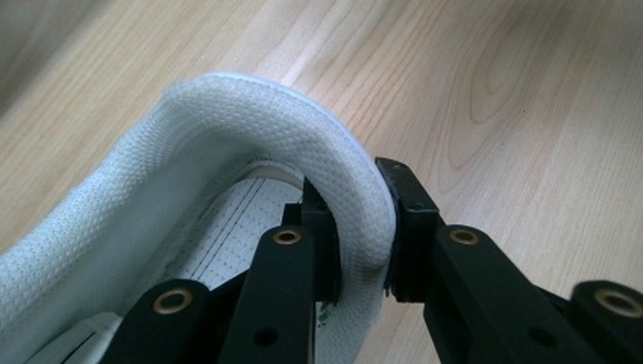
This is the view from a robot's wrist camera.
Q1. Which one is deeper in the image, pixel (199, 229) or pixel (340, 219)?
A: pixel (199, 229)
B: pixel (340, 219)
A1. A: pixel (199, 229)

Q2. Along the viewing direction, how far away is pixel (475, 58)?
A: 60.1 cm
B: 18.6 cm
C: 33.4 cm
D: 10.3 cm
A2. B: 18.6 cm

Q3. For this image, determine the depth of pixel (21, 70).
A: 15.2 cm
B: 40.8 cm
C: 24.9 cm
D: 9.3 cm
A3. A: 15.2 cm

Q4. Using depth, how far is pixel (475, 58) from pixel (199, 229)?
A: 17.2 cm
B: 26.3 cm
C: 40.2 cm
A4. A: 17.2 cm

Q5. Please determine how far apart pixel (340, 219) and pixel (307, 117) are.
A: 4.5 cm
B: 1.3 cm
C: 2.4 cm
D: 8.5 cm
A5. C: 2.4 cm

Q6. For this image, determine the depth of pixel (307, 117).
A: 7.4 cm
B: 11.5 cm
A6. A: 7.4 cm

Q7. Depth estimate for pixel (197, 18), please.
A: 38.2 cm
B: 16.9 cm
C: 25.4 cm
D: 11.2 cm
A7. B: 16.9 cm

